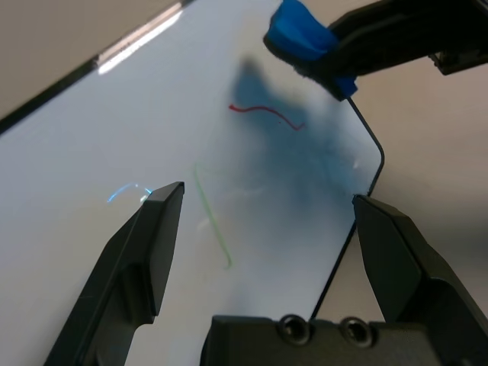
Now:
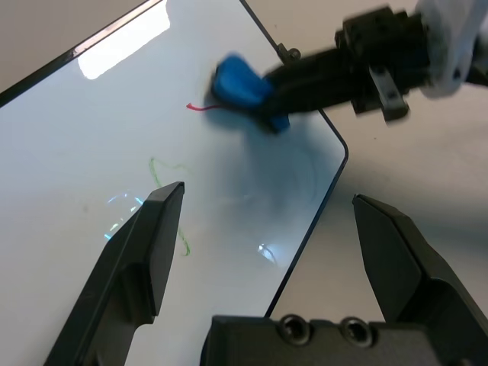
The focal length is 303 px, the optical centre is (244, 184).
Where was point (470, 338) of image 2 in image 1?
on the gripper
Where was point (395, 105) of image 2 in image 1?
moved
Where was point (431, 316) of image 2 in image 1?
on the gripper
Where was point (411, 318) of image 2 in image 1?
on the gripper
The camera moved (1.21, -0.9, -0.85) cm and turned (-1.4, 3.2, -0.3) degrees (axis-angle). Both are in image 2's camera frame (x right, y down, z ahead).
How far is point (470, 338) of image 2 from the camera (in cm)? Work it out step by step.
Same point in image 1: it moves with the camera, so can't triangulate
Estimated depth ≈ 7.0 cm
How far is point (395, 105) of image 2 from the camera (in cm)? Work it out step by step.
Same point in image 1: it moved, so can't triangulate
Estimated depth ≈ 18.0 cm
